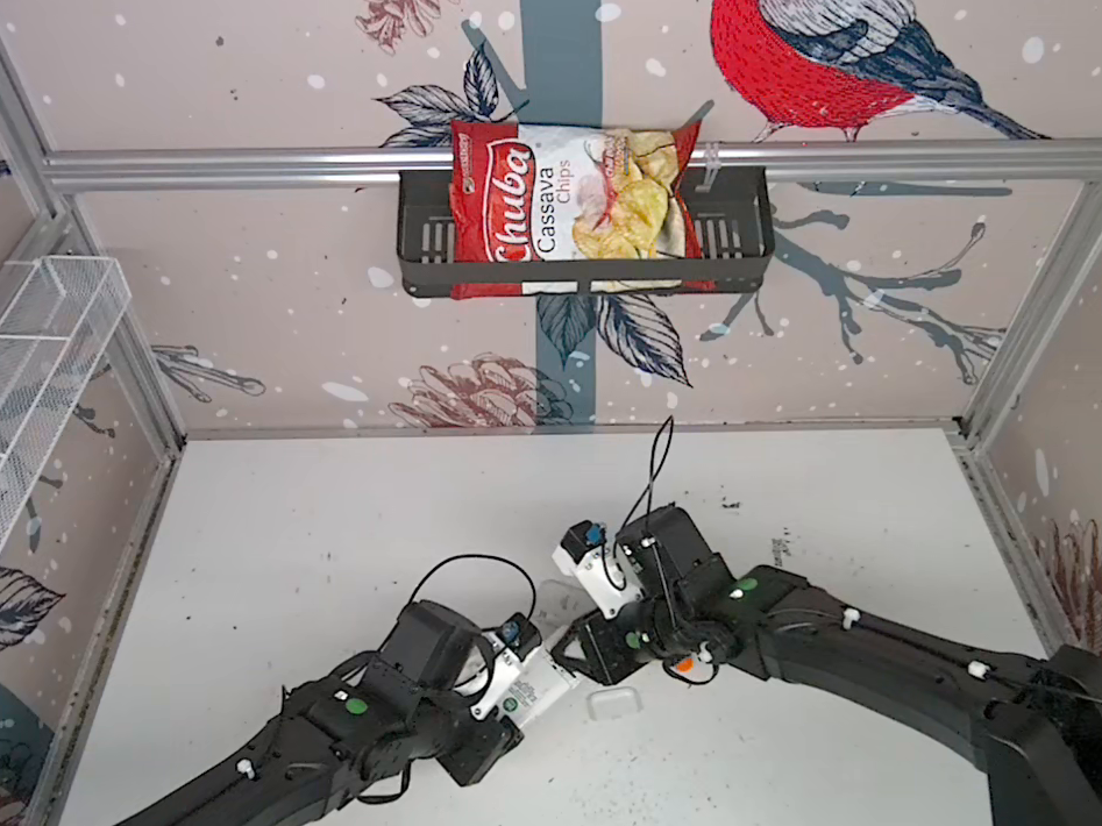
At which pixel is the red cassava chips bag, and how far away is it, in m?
(524, 193), 0.885 m
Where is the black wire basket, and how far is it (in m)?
(737, 226), 0.960 m
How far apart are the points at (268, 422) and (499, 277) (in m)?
0.515
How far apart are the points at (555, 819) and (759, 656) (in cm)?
35.2
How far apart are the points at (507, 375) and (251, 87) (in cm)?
48.3
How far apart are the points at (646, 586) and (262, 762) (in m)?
0.343
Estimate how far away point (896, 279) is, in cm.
110.1
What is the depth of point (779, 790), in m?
0.898
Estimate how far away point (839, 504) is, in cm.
115.8
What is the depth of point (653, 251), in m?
0.889
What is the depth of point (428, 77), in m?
0.911
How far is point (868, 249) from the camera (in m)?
1.066
